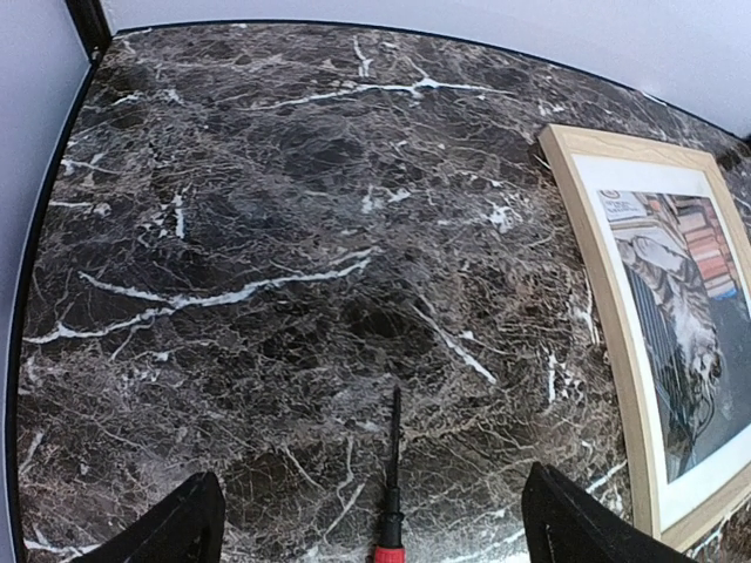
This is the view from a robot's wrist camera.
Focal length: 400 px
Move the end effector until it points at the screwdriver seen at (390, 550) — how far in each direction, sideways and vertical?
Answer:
1.3 cm to the right, then 15.9 cm down
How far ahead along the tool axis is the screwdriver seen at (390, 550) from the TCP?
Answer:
6.8 cm
